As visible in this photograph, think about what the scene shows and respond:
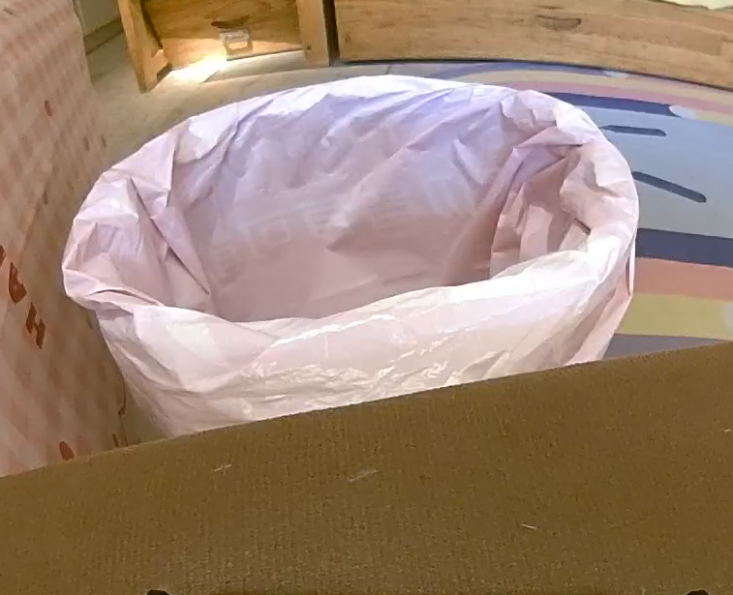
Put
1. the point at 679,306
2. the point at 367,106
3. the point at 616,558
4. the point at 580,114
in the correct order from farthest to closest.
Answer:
the point at 679,306 → the point at 367,106 → the point at 580,114 → the point at 616,558

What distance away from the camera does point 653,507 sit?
11.2 centimetres

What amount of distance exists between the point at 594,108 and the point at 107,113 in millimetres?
1075

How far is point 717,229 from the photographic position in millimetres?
703

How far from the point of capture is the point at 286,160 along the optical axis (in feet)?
1.365

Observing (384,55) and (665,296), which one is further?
(384,55)

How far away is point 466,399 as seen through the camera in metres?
0.141

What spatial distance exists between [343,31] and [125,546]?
1.288 m

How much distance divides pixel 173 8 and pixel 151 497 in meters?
1.504

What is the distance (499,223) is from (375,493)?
274 millimetres

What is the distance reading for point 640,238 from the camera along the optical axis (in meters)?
0.691

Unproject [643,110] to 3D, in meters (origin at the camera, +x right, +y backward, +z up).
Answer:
(0.505, -1.018, 0.382)

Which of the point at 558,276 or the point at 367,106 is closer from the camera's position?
the point at 558,276

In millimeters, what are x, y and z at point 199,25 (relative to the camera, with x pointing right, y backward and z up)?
(-428, -1381, 713)

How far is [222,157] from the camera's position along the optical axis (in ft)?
1.316

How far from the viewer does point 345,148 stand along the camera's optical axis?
409 millimetres

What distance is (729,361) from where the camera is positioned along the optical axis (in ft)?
0.470

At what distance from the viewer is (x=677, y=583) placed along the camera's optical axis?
9.7cm

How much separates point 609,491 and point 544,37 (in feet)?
4.133

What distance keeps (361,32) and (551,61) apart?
410mm

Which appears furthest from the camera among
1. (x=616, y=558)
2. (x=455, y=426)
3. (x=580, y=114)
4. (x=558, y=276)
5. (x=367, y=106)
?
(x=367, y=106)

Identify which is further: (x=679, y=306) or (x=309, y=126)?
(x=679, y=306)

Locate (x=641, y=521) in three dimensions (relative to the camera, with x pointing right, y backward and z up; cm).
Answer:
(5.8, -10.9, -4.5)
